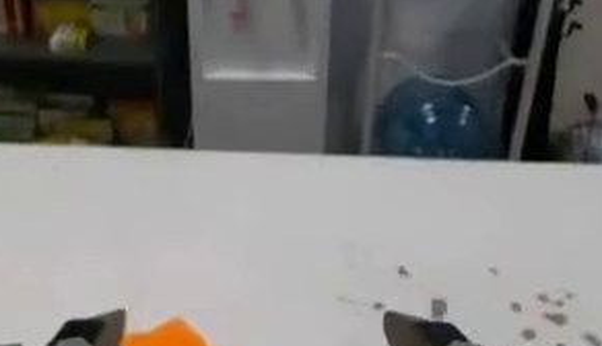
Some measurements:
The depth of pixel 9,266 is 35.7 cm.
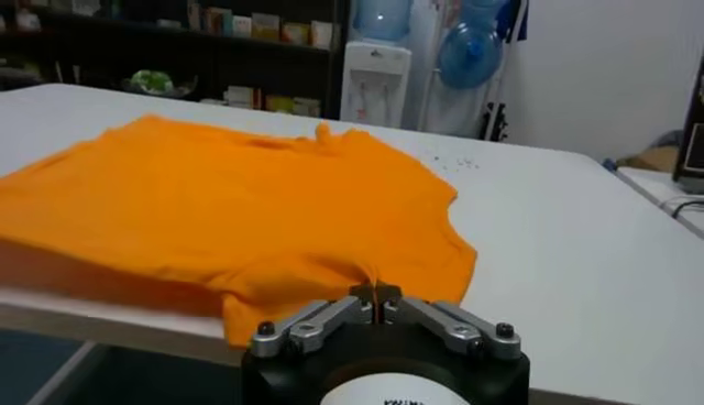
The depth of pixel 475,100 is 199.2 cm.
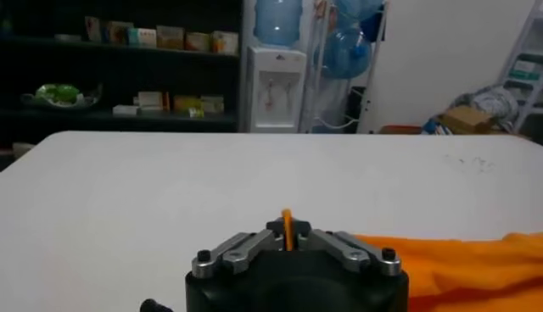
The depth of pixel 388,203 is 43.9 cm.
